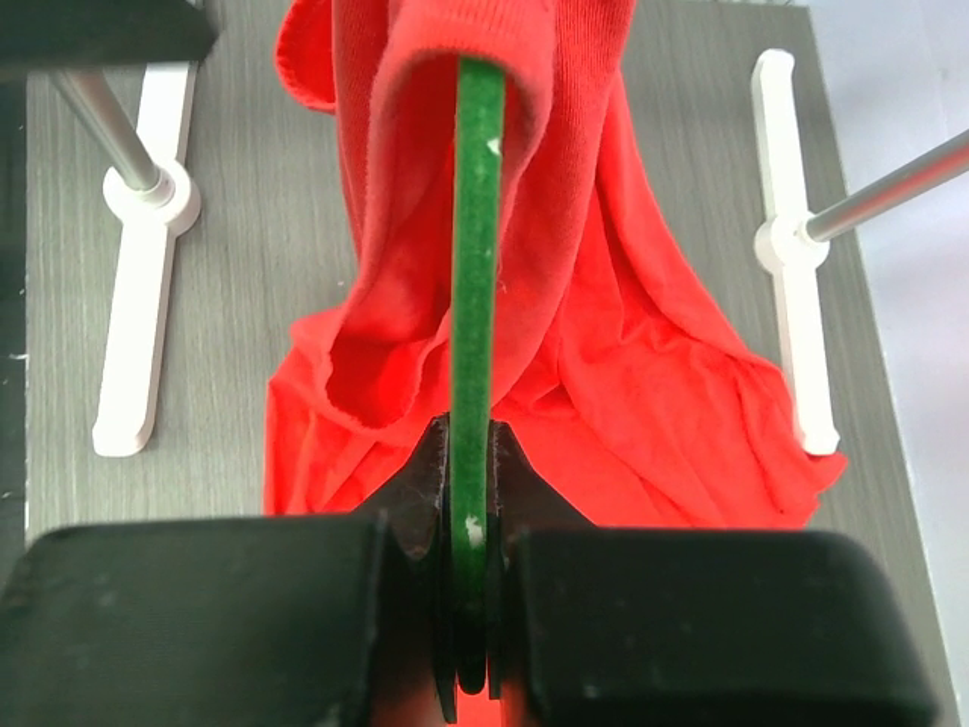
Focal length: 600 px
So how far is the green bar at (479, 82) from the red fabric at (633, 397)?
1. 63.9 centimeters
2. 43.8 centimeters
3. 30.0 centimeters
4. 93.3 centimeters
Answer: 2
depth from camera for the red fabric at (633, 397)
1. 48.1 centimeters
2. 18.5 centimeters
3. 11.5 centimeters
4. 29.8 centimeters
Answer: 1
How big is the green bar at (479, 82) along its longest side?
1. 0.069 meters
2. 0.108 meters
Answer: 1
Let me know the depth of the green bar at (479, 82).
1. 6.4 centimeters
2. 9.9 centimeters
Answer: 1
